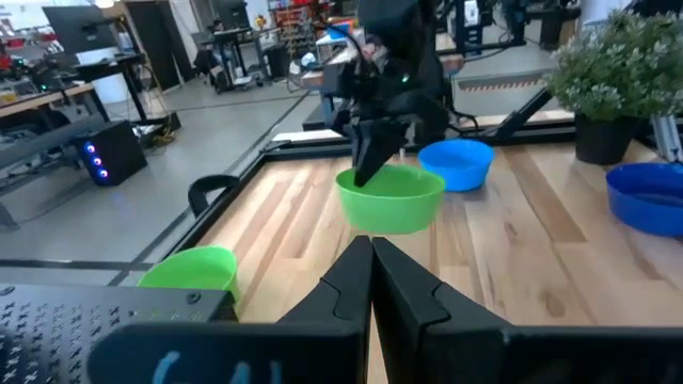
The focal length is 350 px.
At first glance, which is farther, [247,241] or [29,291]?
[247,241]

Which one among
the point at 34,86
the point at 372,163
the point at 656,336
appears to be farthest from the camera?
the point at 34,86

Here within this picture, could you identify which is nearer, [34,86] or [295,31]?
[34,86]

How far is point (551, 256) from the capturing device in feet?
1.353

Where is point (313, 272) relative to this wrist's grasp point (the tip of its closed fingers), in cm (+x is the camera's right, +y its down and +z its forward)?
(-5.1, 8.2, 34.5)

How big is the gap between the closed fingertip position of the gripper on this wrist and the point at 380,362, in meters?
0.263

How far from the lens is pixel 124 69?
12.972 feet

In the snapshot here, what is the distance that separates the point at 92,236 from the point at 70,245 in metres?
0.138

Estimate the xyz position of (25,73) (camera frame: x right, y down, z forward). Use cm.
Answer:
(-310.5, -119.2, 333.5)

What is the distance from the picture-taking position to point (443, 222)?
506 millimetres

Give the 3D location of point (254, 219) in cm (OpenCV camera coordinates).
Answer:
(-15.5, 4.1, 59.7)

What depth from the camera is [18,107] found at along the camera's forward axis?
9.591ft

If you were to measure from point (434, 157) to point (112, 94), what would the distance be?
5.027 meters

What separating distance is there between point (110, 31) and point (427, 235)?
4728mm

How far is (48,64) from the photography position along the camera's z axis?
3514 mm

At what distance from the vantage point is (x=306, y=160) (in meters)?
0.790

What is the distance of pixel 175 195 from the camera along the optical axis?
9.570 ft

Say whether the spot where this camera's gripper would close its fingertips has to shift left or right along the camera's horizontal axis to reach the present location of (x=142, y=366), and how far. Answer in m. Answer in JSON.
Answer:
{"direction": "left", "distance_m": 0.031}

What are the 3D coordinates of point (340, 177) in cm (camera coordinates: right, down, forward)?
(-0.4, -2.2, 42.4)

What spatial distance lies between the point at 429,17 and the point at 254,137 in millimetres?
3680

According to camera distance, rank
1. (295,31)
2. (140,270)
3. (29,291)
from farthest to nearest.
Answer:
(295,31), (140,270), (29,291)

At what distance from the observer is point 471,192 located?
1.850 ft

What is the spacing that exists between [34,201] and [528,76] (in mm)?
4976

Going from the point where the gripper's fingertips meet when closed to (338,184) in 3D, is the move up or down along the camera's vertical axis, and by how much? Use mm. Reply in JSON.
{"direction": "up", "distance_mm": 33}

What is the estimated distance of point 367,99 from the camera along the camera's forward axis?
414mm

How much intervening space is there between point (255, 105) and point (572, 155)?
488.8 cm

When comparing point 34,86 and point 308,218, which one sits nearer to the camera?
point 308,218
